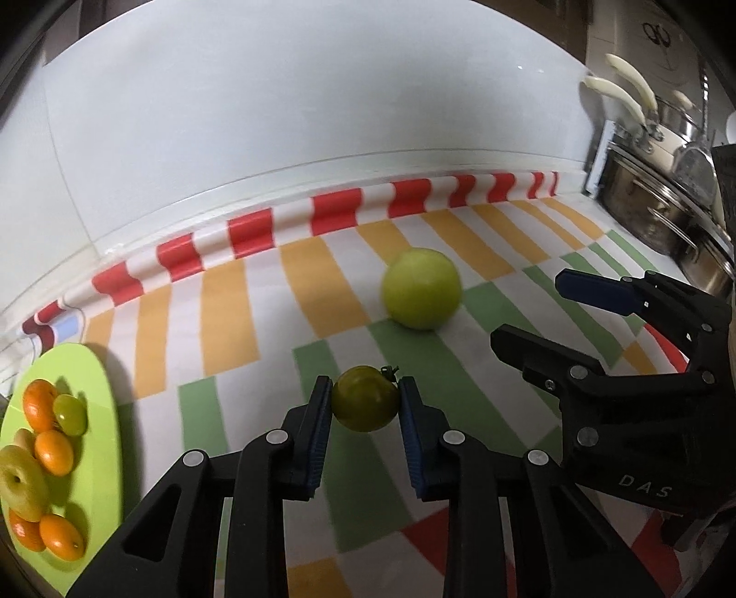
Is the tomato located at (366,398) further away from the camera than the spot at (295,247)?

no

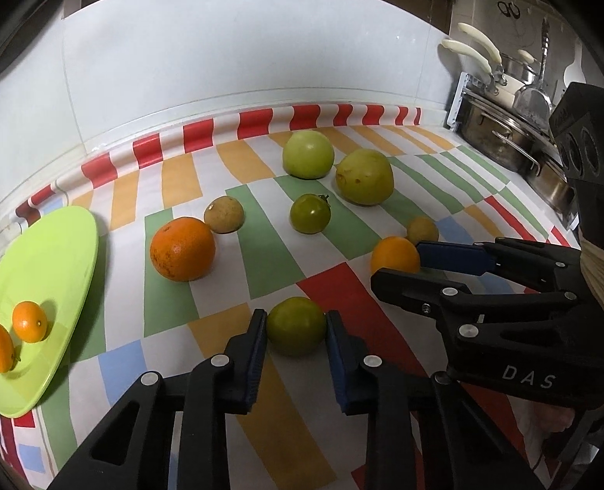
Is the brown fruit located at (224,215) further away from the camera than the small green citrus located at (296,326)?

yes

